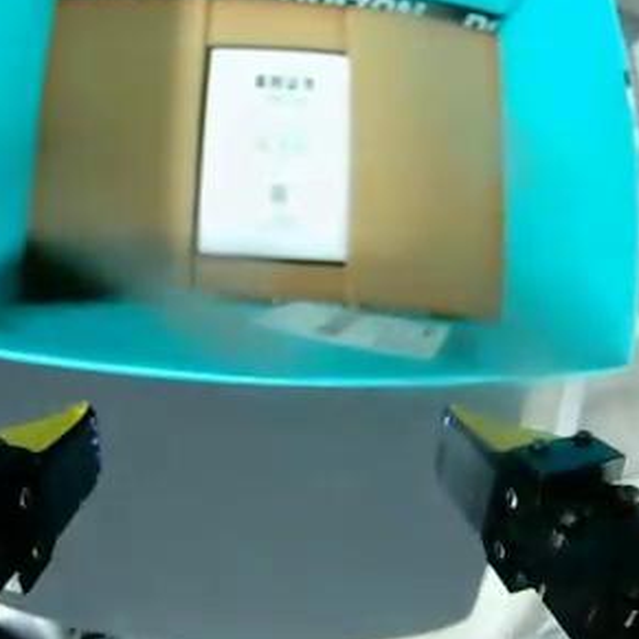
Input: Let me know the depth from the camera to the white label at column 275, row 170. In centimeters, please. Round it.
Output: Approximately 35 cm.
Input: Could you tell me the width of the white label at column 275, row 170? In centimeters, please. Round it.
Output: 11 cm or so.
